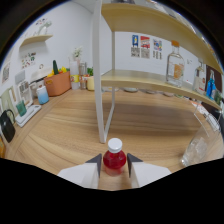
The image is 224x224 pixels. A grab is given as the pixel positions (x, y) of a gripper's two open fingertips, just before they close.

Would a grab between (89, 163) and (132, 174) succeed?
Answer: No

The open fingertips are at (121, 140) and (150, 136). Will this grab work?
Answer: No

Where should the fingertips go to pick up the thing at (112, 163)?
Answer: [[93, 152], [136, 159]]

